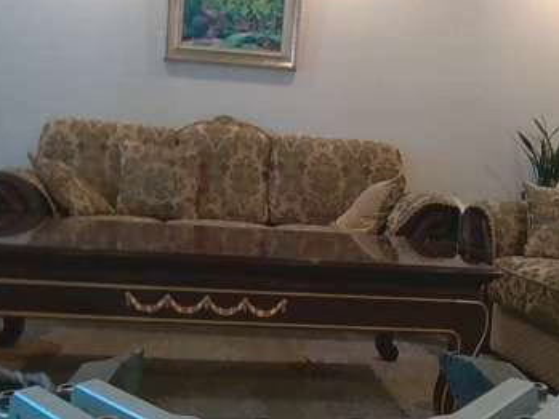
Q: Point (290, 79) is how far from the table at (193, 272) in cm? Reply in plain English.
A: A straight line from the table at (193, 272) to point (290, 79) would be 234 centimetres long.
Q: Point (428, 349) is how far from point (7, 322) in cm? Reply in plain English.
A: A straight line from point (7, 322) to point (428, 349) would be 177 centimetres long.
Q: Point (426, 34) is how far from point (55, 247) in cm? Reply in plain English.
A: A straight line from point (55, 247) to point (426, 34) would be 297 centimetres long.
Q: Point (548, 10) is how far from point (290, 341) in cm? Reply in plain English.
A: A straight line from point (290, 341) to point (548, 10) would be 277 centimetres long.
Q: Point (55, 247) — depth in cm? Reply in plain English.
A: The camera sees point (55, 247) at a depth of 170 centimetres.
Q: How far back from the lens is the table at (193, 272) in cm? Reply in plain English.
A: The distance from the camera to the table at (193, 272) is 177 centimetres.
